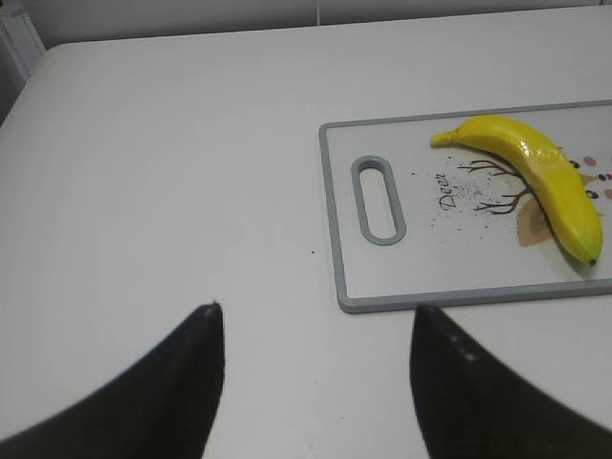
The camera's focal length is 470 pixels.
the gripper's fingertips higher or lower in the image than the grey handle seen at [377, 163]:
lower
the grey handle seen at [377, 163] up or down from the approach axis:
down
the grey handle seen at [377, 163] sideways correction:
6.4 centimeters right
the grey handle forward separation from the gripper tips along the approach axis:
36.1 centimeters
